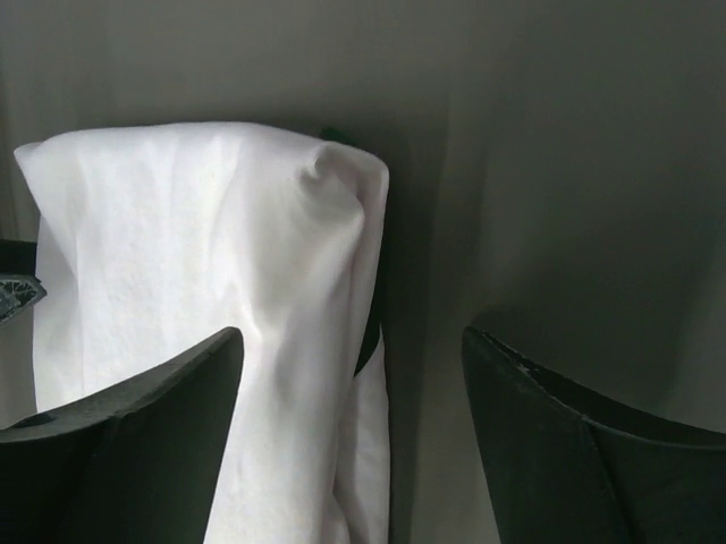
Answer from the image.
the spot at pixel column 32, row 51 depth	29.8 cm
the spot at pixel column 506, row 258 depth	13.9 cm
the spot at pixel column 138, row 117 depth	23.9 cm
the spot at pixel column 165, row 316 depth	20.5 cm
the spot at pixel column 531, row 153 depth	13.0 cm
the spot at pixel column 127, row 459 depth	7.3 cm
